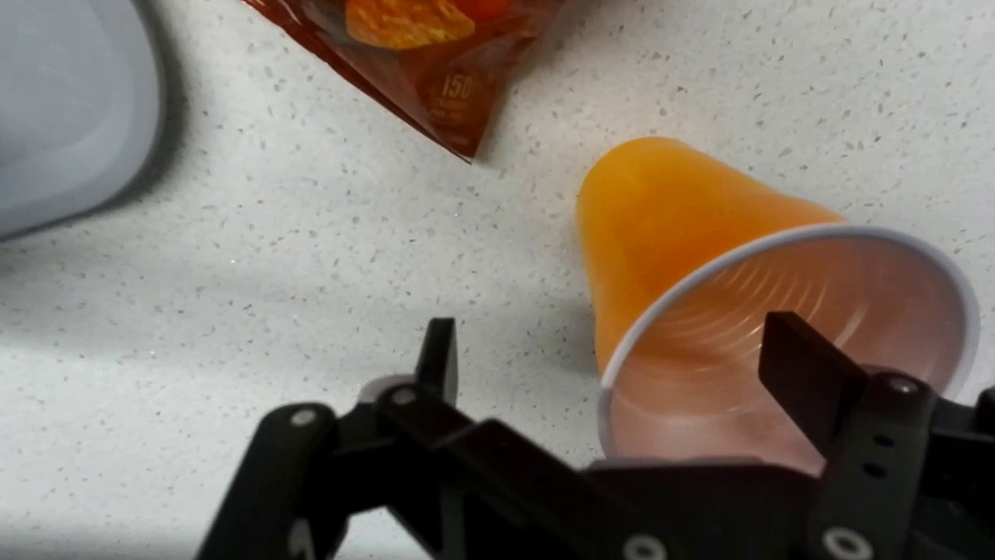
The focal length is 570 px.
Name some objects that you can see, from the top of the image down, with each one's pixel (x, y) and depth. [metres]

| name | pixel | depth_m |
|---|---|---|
| brown chip bag | [441, 67] | 0.170 |
| gray plastic tray | [82, 96] | 0.200 |

